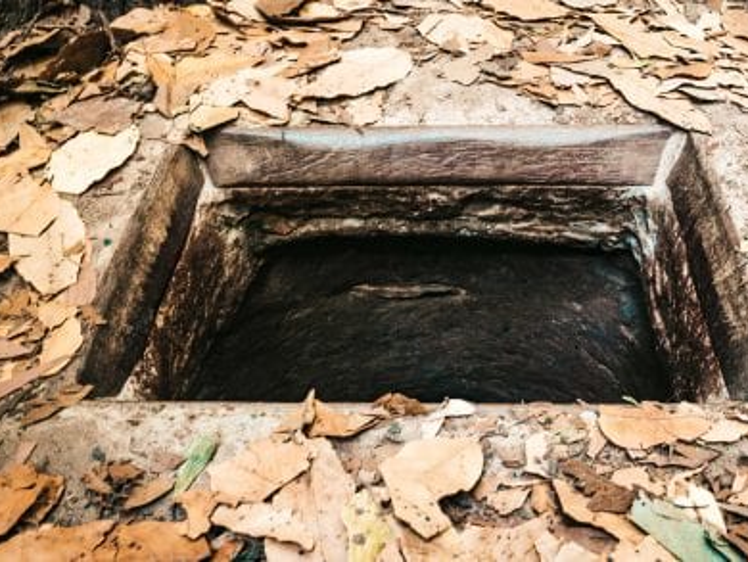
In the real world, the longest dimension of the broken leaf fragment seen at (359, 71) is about 7.8 centimeters.
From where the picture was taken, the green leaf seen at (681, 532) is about 37.2 centimeters away.
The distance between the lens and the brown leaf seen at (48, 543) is 36.9 centimeters.
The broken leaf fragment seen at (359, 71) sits 56.2 centimeters from the camera.
